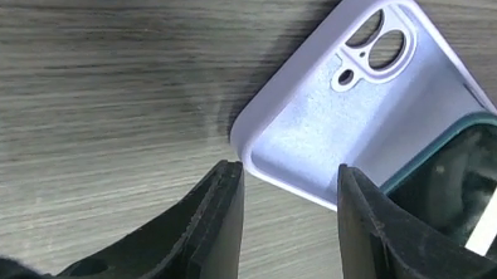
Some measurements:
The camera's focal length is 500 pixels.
Operator: Robot, how far are your fingertips from the phone case seen at column 330, row 118?
Robot: ~3 cm
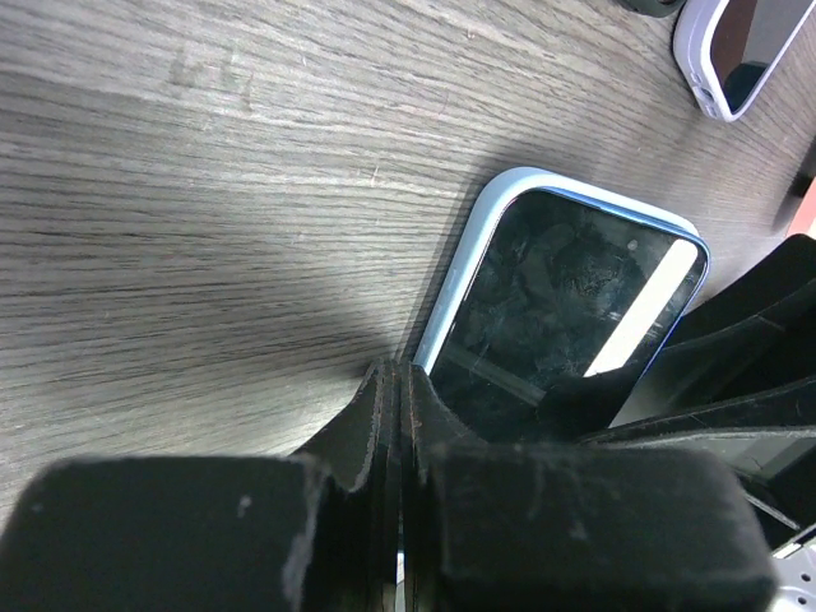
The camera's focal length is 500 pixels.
Operator: Robot, how far are your fingertips from the phone case seen at column 462, row 273?
Robot: ~3 cm
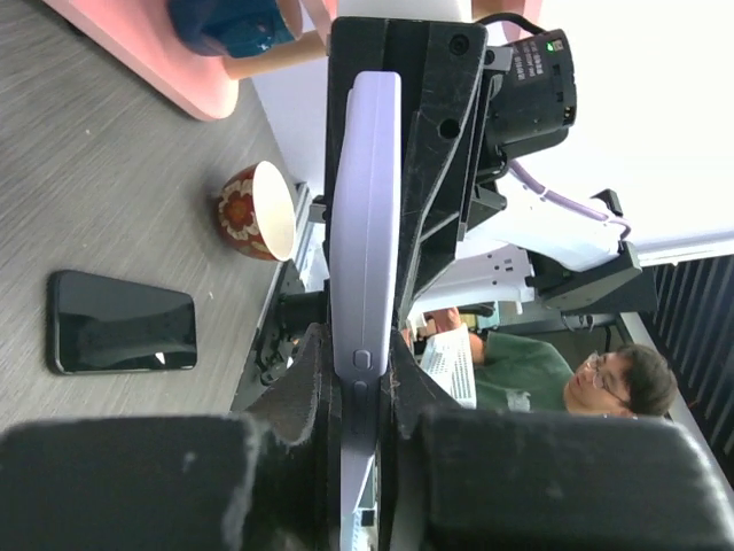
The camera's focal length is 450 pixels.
Operator: Robot, how far are your fingertips from the case seen at column 365, row 207?
Robot: ~7 cm
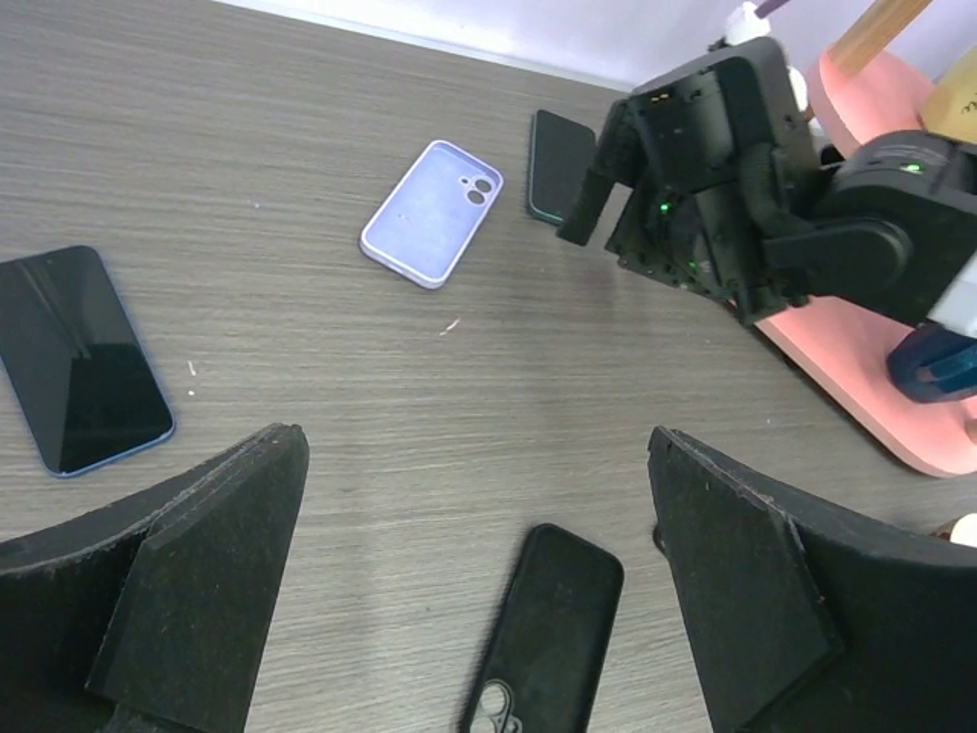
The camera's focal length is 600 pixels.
Operator: Robot, how far are your fingertips from the blue-edged phone?
Robot: ~33 cm
